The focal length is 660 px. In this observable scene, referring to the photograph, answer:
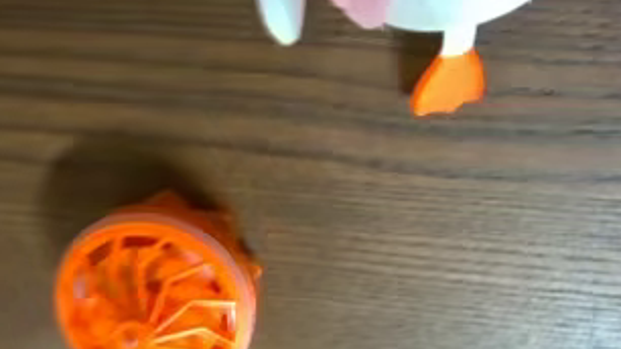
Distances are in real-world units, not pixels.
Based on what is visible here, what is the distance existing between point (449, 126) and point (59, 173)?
4.10 inches

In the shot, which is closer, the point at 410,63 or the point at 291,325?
the point at 410,63

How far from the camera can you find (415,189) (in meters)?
0.17

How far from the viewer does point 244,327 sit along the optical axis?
0.532 feet

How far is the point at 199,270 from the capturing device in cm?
15.7

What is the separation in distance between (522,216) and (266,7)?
0.271 ft

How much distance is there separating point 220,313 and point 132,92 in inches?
2.43

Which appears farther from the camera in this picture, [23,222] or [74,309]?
[23,222]

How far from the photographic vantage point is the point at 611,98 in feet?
0.53

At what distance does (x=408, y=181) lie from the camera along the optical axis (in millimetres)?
171

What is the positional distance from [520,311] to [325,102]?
7.4 cm

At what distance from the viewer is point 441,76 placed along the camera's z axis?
0.500 feet

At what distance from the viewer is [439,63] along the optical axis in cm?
15.0

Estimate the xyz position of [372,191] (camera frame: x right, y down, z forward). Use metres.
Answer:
(0.015, 0.005, 0.173)

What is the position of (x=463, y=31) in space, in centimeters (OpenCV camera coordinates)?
(3.0, -2.9, 14.3)

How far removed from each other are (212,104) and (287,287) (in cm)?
5.4

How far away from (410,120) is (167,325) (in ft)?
0.26

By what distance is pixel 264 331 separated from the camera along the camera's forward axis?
0.19m

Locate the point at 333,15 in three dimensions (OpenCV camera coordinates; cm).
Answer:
(0.5, -3.8, 16.1)

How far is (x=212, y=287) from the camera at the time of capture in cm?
15.9
